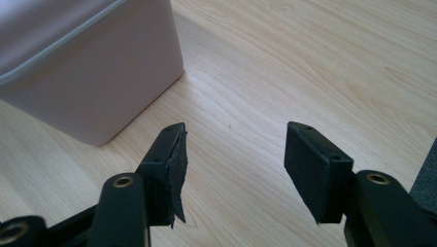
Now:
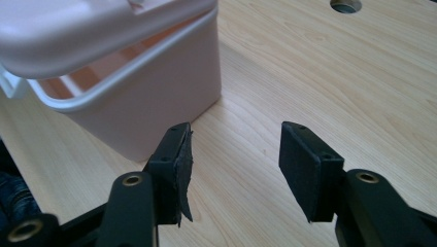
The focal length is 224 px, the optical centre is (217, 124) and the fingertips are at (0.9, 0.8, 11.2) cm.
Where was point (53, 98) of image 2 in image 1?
out of view
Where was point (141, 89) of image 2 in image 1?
[85, 61]
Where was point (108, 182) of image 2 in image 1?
[67, 171]
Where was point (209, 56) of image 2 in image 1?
[162, 25]
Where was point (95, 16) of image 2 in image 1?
out of view
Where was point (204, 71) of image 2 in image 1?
[159, 43]
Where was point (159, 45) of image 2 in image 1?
[97, 10]
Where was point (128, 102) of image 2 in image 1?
[70, 77]
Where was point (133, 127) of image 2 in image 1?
[83, 107]
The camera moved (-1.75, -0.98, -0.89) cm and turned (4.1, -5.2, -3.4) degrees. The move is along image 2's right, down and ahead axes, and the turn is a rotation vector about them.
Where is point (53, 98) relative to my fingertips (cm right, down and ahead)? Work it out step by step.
Same point in image 1: out of view, so can't triangulate
Depth by eye ≈ 15.3 cm
Right of the camera = (x − centre x) × depth / focal length = (53 − 217) × 15.3 / 224 = -11.2 cm
Down from the camera = (y − centre y) × depth / focal length = (98 − 124) × 15.3 / 224 = -1.8 cm
Offset = (right, down, depth) − fingertips = (-11.2, -1.8, 15.3) − (0.9, 0.8, 11.2) = (-12.1, -2.6, 4.1) cm
If I closed now, would that point be between the fingertips? no
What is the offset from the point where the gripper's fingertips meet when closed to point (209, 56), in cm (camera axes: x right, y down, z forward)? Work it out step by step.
Same point in image 1: (162, 25)
Lens distortion: small
Corrected for the turn = (162, 25) rotated by (-4.1, 5.2, 3.4) degrees = (190, 43)
Shift in x = 190 − 209 = -19 px
Pixels from centre = 190 − 217 = -27 px
Depth = (focal length × move right − pixels from centre × move ahead) / shift = (224 × (-1.75) − (-27) × (-0.89)) / (-19) = (-392 − 24.03) / (-19) = -416.03 / (-19) = 21.9 cm
Right of the camera = (x − centre x) × depth / focal length = (209 − 217) × 21.9 / 224 = -0.8 cm
Down from the camera = (y − centre y) × depth / focal length = (56 − 124) × 21.9 / 224 = -6.6 cm
Offset = (right, down, depth) − fingertips = (-0.8, -6.6, 21.9) − (0.9, 0.8, 11.2) = (-1.7, -7.4, 10.7) cm
If I closed now, would that point be between the fingertips? no
